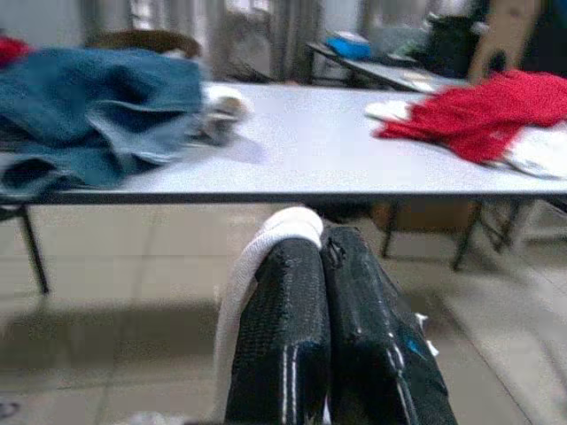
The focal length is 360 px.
Question: Distance, the spot at pixel 512,164 to the spot at pixel 249,304, in centimeters? Reply in plain English.
Answer: The distance is about 62.2cm.

Question: Give me the direct distance from the spot at pixel 44,394 to the spot at pixel 500,175. In centimeters, please. Reply in plain English.
Answer: approx 115.2cm

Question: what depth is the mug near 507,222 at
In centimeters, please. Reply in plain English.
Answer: The camera can't see the mug from here.

